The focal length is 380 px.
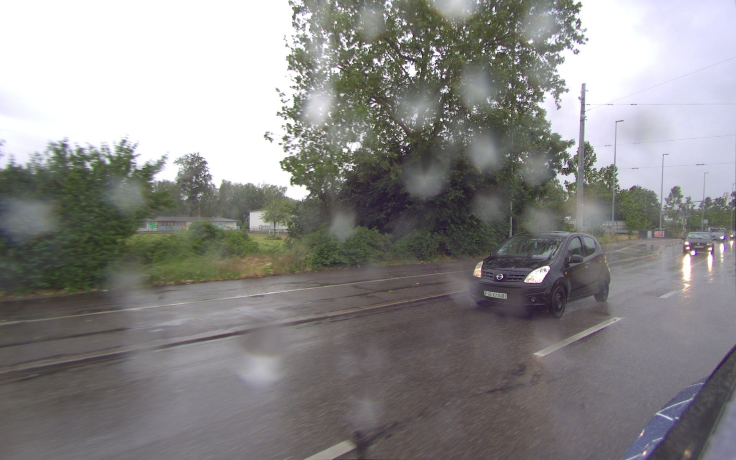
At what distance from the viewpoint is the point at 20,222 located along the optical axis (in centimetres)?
701

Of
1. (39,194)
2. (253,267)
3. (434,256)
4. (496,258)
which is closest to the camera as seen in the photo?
(496,258)

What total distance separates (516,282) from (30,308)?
816cm

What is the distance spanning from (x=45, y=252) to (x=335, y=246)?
710cm

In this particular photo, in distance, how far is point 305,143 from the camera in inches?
462

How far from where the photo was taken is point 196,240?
1245 cm

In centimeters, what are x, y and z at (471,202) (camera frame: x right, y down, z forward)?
(468, -96, 1641)

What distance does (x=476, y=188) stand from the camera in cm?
1644

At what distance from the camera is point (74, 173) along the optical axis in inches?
310

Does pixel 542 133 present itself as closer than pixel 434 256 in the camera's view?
No

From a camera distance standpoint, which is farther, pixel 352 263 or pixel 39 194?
pixel 352 263

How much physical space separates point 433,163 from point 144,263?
35.7 ft

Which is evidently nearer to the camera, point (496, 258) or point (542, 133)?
point (496, 258)

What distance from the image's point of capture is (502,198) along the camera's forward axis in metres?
16.7

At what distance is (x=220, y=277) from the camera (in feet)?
31.4

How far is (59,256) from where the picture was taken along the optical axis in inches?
298

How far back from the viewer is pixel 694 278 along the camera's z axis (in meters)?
11.5

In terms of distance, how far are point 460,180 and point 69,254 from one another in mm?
12958

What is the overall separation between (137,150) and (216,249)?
423cm

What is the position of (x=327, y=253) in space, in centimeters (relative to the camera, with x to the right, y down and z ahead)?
(-112, 84, 1189)

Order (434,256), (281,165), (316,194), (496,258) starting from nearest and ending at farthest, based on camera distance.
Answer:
(496,258), (281,165), (434,256), (316,194)

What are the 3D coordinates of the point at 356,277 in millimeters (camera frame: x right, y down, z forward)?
(-189, 1350, 10330)

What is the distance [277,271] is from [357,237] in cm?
309
